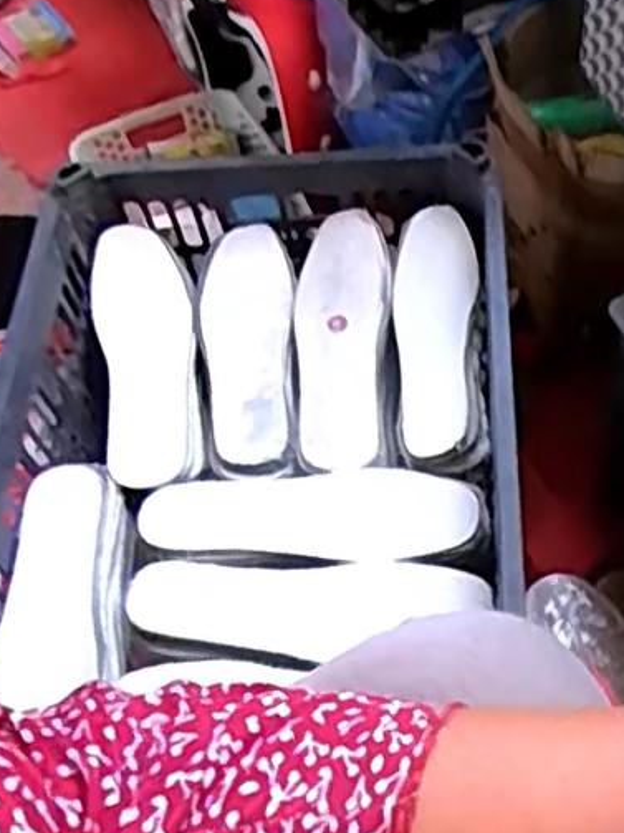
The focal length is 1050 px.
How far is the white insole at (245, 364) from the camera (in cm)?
77.7
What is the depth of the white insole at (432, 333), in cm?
77.2
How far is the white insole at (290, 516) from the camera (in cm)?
69.8
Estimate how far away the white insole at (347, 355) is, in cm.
77.9
